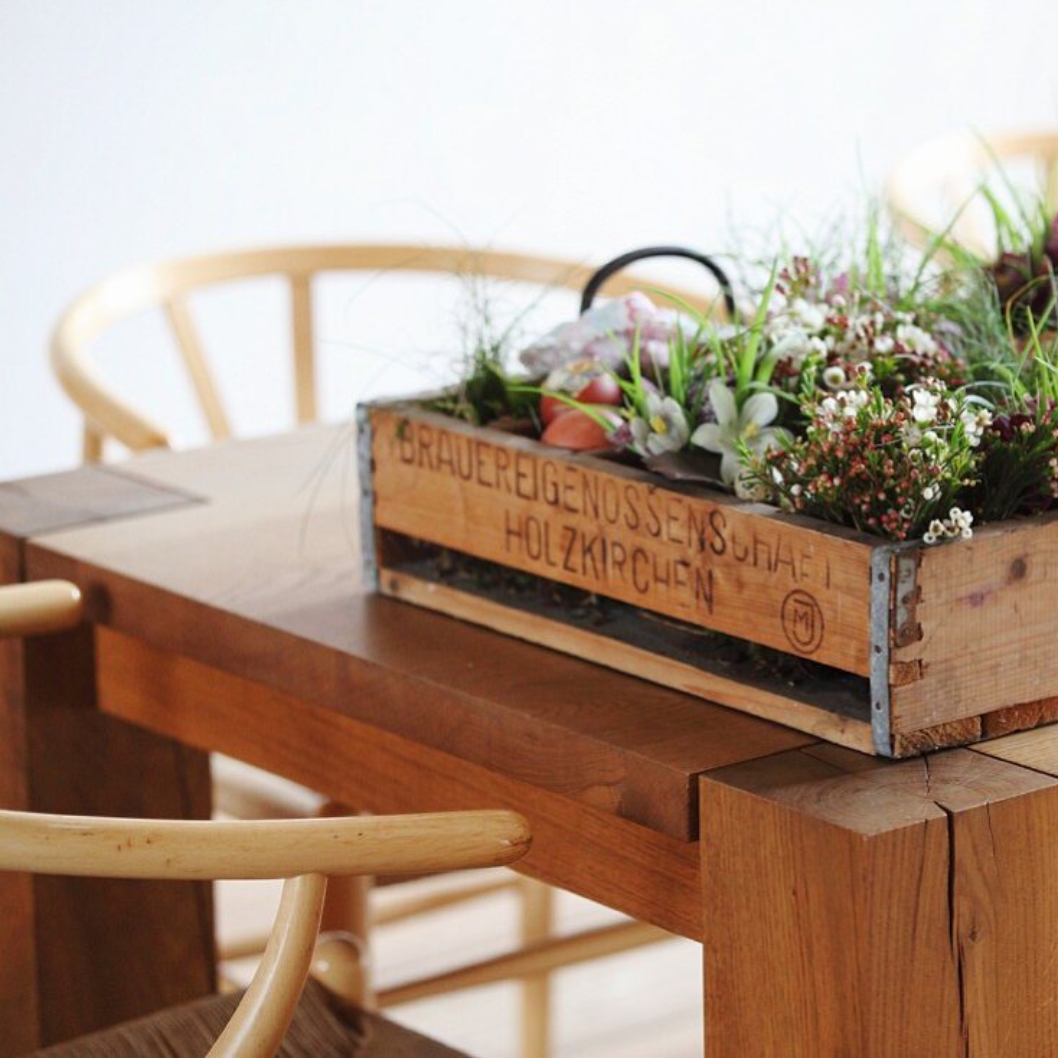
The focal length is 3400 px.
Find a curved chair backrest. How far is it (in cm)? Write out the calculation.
Location: (301, 287)
Endpoints: (54, 363), (707, 301)
Size in pixels = sqrt((707 - 54)^2 + (363 - 301)^2) = 656 px
True size ≈ 48.0 cm
Distance from the camera = focal length * true size / size in pixels = 3400 * 48.0 / 656 = 248.8 cm
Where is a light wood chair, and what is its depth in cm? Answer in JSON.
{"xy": [1051, 153], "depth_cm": 305.8}
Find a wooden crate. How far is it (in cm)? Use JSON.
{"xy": [921, 600], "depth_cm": 150.0}
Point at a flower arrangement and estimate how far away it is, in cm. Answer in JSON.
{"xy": [946, 376], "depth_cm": 165.4}
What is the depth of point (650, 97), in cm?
377.2
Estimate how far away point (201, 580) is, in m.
1.816
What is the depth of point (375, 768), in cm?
173.1
